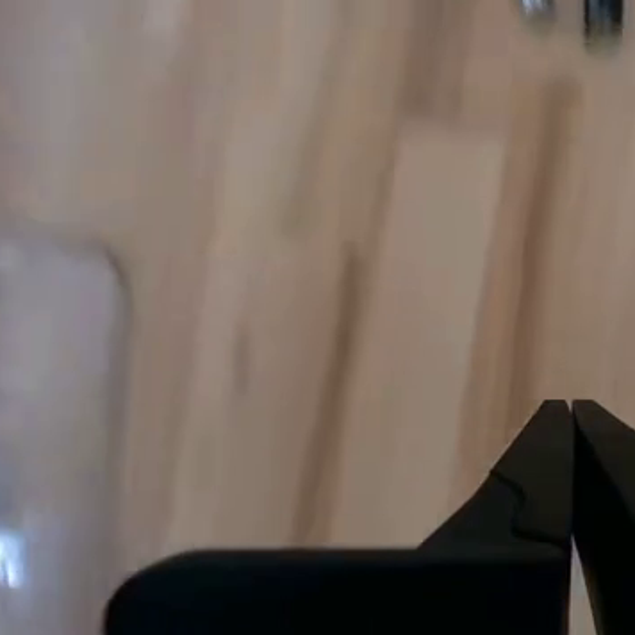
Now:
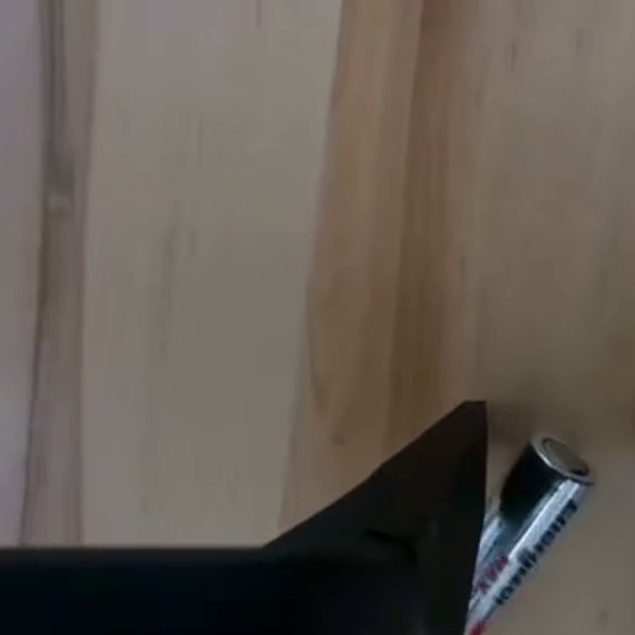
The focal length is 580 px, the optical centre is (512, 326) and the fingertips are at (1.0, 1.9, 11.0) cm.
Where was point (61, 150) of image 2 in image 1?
[349, 331]
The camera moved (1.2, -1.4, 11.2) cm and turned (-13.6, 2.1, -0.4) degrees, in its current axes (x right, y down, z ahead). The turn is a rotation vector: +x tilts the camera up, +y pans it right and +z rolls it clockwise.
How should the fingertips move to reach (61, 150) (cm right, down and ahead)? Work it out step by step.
In image 1: (349, 331)
Lens distortion: small
Without the rotation = (349, 331) rotated by (13.6, -2.1, 0.4) degrees = (321, 189)
Disparity in x = 321 - 61 = 260 px
Pixels from centre = 321 - 512 = -191 px
Depth = (focal length * move right - pixels from centre * move ahead) / disparity = (580 * 1.2 - (-191) * 11.2) / 260 = (696 - (-2139.2)) / 260 = 2835.2 / 260 = 10.9 cm
Right of the camera ≈ -8.6 cm
Down from the camera ≈ -3.4 cm
Offset = (right, down, depth) - fingertips = (-8.6, -3.4, 10.9) - (1.0, 1.9, 11.0) = (-9.6, -5.3, -0.1) cm
Between the fingers? no
